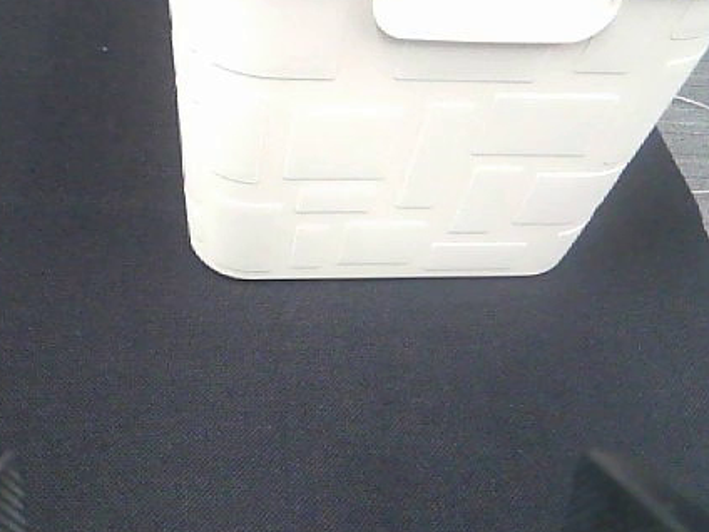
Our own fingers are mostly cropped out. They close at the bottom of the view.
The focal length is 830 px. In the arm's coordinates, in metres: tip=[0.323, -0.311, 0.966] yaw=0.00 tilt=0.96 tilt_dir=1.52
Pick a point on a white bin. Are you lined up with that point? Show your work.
White bin: at (432, 106)
Going straight down, the gripper lands: below the image
Gap right in the image ≈ 0.070 m
Gap up in the image ≈ 0.215 m
Image right, in the arm's axes = (cos(yaw), sin(yaw)) = (cos(0.00), sin(0.00)) = (1.000, 0.000)
Image up, in the arm's axes = (-sin(yaw), cos(yaw)) = (0.000, 1.000)
Move = gap right × image right + gap up × image up = 0.070 × (1.000, 0.000) + 0.215 × (0.000, 1.000) = (0.070, 0.215) m
Target = tip + move = (0.323, -0.311) + (0.070, 0.215) = (0.393, -0.096) m
Distance to move = √(0.070² + 0.215²) = 0.226 m
Lined up (within 0.02 m)? 0.226 ≥ 0.02, so no
